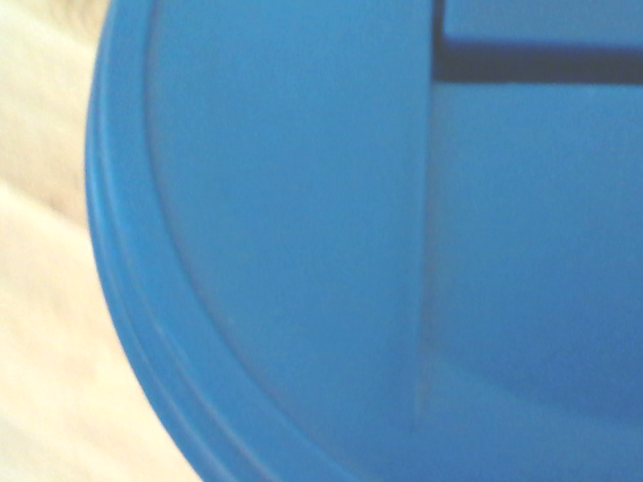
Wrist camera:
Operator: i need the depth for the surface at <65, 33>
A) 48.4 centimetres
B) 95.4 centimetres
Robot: A) 48.4 centimetres
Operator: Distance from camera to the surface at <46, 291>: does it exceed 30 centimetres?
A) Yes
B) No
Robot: A) Yes
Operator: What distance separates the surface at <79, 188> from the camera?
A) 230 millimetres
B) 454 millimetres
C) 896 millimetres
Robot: B) 454 millimetres
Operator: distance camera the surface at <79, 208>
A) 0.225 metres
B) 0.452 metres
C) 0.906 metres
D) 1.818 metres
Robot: B) 0.452 metres
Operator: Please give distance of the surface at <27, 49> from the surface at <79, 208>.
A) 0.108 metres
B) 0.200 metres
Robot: A) 0.108 metres
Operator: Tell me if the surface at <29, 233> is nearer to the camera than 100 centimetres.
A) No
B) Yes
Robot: B) Yes
